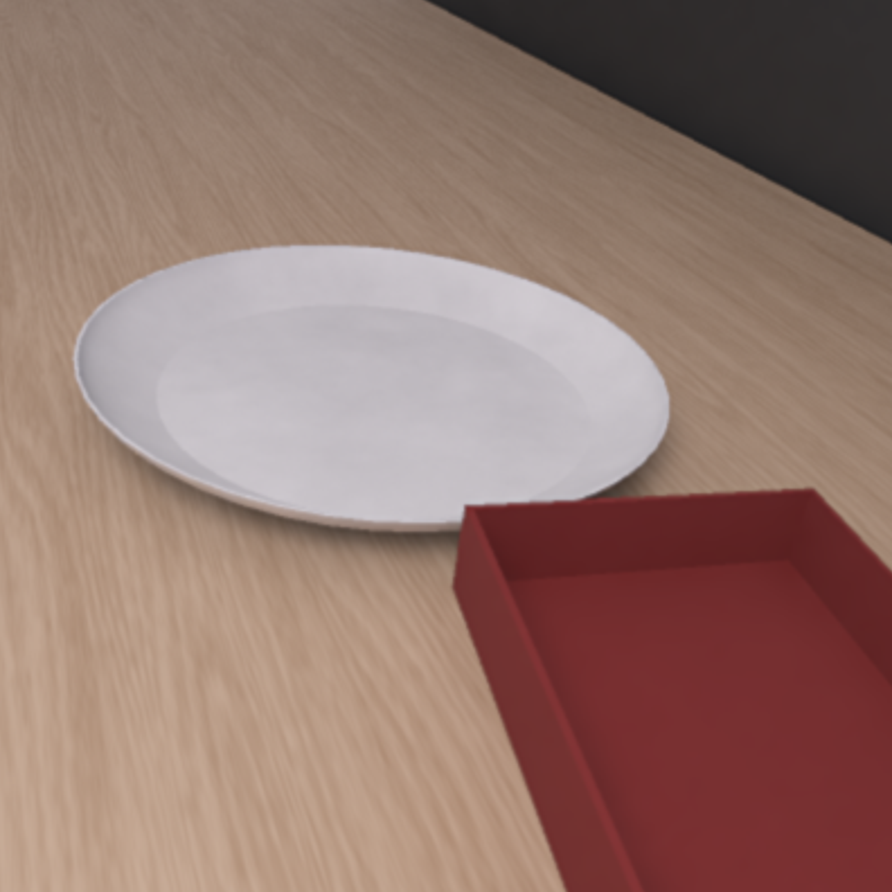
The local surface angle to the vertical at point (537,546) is 0°.
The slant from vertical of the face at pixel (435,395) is 90°.
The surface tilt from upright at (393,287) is 61°.
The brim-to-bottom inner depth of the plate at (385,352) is 22 millimeters.
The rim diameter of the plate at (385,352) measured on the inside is 256 millimeters.
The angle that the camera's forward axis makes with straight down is 59°.
